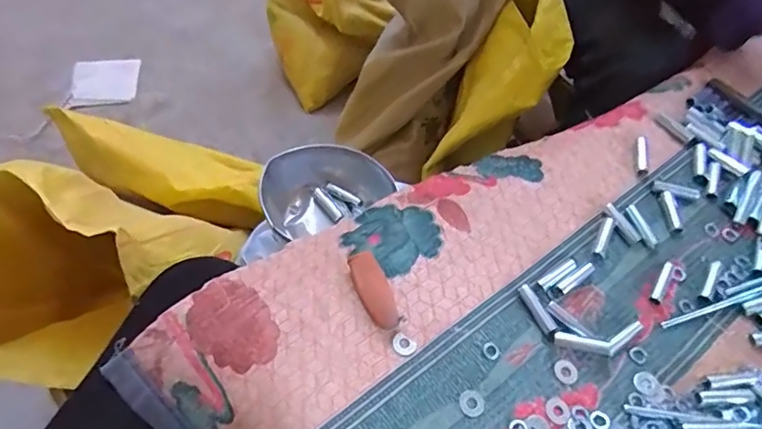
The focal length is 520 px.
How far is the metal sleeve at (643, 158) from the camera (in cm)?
53.3
